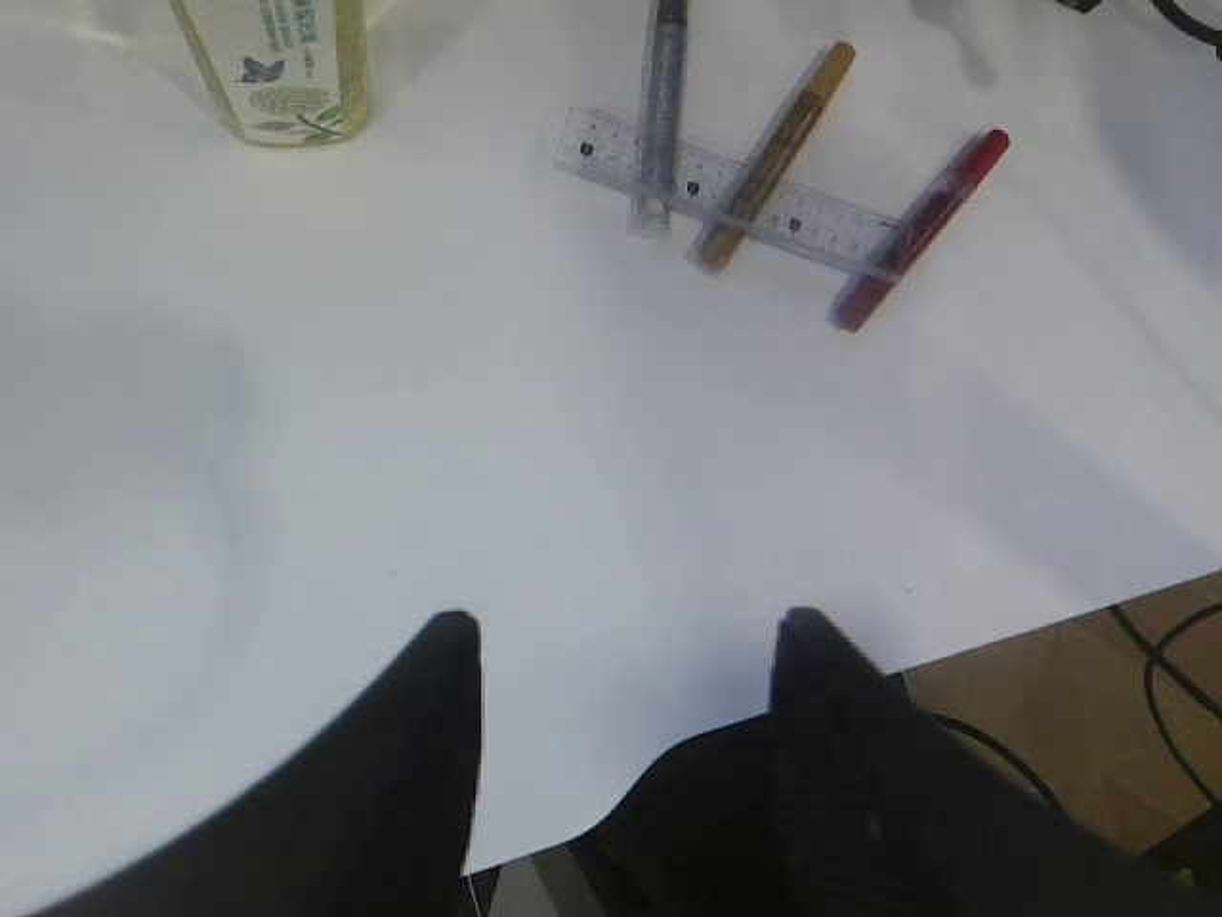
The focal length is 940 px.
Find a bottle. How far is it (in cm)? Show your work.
Location: (281, 62)
Edges: (203, 73), (367, 73)
Size in the image = 367 − 203 = 164 px
Real size ≈ 5.8 cm
Distance = focal length × real size ÷ size in the image = 940 × 5.8 ÷ 164 = 33.2 cm
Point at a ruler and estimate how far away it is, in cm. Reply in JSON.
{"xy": [804, 220], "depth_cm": 43.3}
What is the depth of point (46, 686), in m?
0.356
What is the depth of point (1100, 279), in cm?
47.4
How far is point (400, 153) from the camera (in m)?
0.404
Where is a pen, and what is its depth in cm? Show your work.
Location: (951, 190)
Edges: (839, 326), (1002, 130)
Size in the image = √((1002 − 839)² + (326 − 130)²) = 255 px
Real size ≈ 12.8 cm
Distance = focal length × real size ÷ size in the image = 940 × 12.8 ÷ 255 = 47.2 cm
